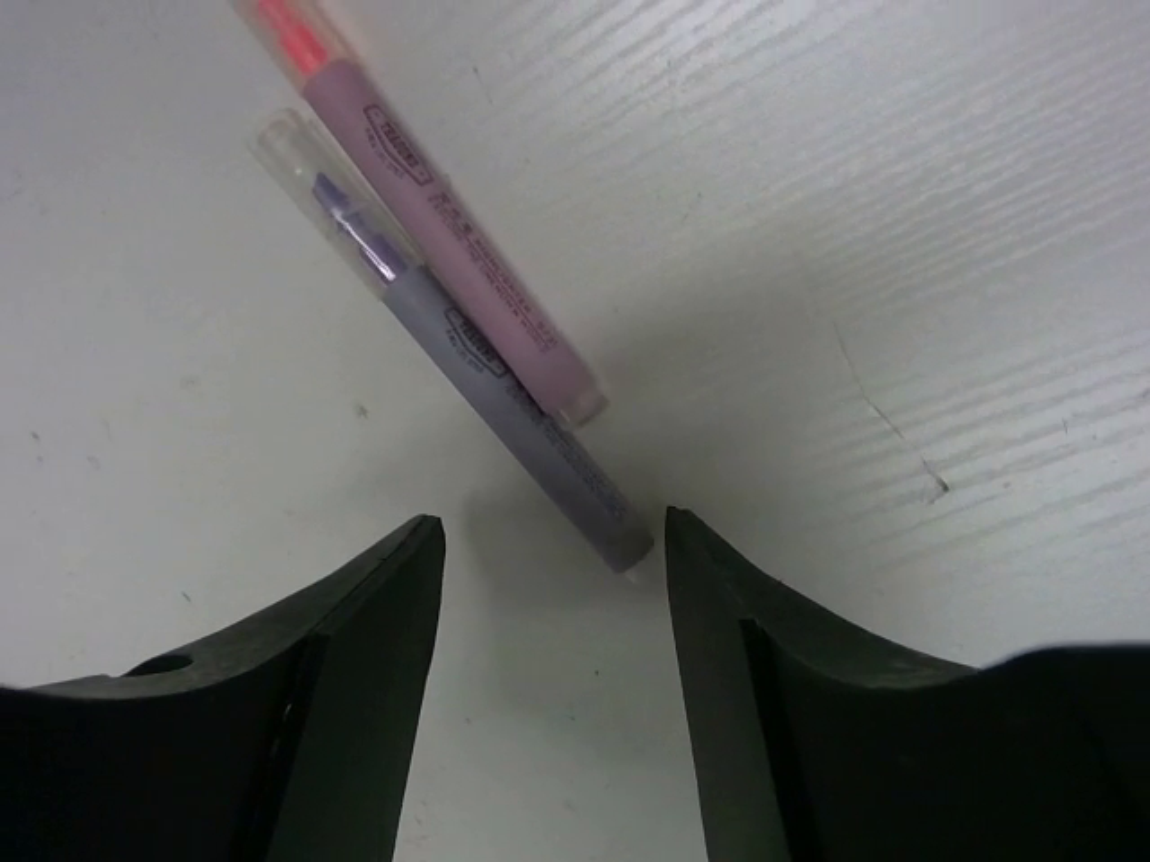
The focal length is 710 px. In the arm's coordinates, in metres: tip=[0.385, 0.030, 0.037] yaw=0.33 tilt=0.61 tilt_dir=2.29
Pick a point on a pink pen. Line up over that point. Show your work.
Pink pen: at (293, 27)
Spot straight below the gripper: (562, 515)
Error right in the image ≈ -0.048 m
Error up in the image ≈ 0.097 m
Image right, in the arm's axes = (cos(yaw), sin(yaw)) = (cos(0.33), sin(0.33)) = (0.946, 0.324)
Image up, in the arm's axes = (-sin(yaw), cos(yaw)) = (-0.324, 0.946)
Move = error right × image right + error up × image up = -0.048 × (0.946, 0.324) + 0.097 × (-0.324, 0.946) = (-0.077, 0.076) m
Goal = tip + move = (0.385, 0.030) + (-0.077, 0.076) = (0.308, 0.106) m
Distance to move = √((-0.077)² + 0.076²) = 0.108 m
Lined up already (within 0.02 m)? 0.108 ≥ 0.02, so no
